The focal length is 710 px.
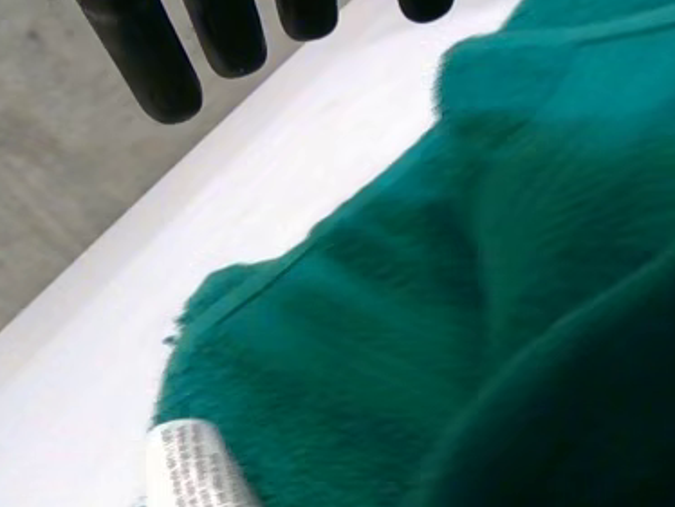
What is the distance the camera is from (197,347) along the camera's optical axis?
17.6cm

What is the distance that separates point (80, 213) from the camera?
24.43 inches

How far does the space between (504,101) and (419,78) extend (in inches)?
6.98

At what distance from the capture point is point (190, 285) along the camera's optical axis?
1.162 feet

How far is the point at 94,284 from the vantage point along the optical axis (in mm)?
489

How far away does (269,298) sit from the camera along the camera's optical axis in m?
0.182

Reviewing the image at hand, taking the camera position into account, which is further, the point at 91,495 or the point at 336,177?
the point at 336,177

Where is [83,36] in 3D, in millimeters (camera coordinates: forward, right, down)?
(616, -211, -182)

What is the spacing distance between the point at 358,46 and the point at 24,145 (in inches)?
11.12

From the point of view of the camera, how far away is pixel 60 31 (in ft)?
1.992

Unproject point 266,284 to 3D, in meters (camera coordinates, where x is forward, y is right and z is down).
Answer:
(0.189, -0.018, 0.008)

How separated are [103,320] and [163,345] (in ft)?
0.345

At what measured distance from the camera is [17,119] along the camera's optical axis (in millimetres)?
594

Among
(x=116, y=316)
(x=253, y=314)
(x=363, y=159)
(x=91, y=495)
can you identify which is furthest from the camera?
(x=116, y=316)

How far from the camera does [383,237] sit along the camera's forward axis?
0.607 feet

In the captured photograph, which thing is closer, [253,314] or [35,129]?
[253,314]

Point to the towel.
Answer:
(565,332)

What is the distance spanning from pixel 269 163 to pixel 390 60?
0.097 m
